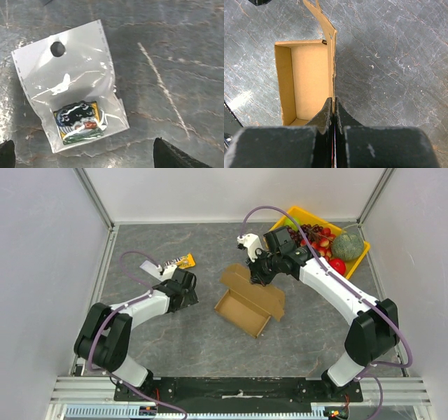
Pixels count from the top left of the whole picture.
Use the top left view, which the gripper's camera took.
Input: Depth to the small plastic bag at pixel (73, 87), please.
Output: 0.144 metres
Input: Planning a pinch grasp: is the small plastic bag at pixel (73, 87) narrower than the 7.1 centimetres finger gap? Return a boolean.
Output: true
